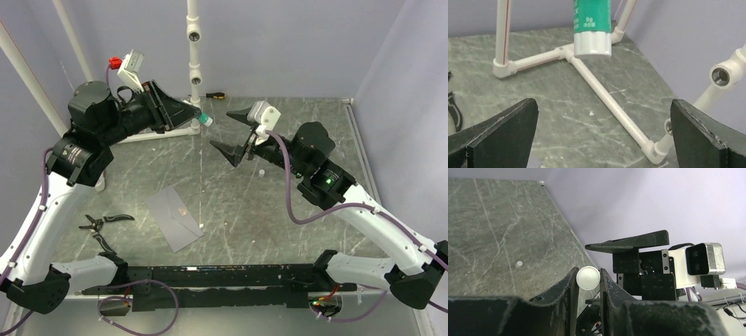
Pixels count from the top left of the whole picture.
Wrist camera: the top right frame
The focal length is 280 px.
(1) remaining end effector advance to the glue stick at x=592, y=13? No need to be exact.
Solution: Approximately 3 centimetres.
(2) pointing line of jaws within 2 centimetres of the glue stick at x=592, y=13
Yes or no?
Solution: no
